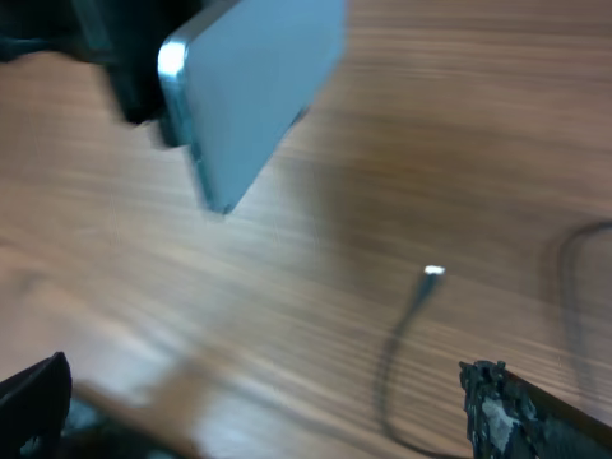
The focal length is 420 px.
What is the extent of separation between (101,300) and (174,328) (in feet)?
0.395

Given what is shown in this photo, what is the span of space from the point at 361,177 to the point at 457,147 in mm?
94

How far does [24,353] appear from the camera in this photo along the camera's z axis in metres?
0.552

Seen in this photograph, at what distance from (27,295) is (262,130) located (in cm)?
56.8

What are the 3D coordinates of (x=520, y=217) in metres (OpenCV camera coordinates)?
(0.190, -0.011, 0.385)

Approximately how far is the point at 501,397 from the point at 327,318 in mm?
346

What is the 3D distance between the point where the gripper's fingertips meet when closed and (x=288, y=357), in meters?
0.352

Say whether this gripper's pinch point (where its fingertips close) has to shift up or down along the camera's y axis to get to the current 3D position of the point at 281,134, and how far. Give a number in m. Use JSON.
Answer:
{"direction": "up", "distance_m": 0.078}

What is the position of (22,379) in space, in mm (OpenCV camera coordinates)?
(-54, 29, 73)

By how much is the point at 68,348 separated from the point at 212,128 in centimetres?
52.4

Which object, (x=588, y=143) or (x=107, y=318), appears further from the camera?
(x=107, y=318)

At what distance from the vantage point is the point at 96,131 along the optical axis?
0.561m

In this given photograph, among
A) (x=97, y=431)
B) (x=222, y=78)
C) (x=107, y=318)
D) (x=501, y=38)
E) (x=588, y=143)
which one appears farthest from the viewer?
(x=107, y=318)

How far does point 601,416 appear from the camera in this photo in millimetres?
349

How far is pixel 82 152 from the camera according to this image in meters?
0.564

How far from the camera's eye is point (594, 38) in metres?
0.387

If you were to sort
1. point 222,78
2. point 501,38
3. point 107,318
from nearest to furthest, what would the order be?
point 222,78, point 501,38, point 107,318

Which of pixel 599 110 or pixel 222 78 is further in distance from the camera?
pixel 599 110

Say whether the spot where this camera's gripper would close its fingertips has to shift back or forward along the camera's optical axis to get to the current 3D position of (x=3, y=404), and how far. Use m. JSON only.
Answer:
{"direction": "back", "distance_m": 0.028}

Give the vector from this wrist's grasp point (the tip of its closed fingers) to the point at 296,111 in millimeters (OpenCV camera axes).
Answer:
(4, -91, 104)

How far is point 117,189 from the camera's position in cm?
53.5

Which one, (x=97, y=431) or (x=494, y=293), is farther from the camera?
(x=97, y=431)

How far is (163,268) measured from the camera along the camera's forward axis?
0.495 m

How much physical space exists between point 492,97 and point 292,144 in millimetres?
202

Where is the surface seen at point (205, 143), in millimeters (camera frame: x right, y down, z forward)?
(-33, -29, 135)

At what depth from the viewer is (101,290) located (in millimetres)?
522

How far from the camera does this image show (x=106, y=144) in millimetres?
551
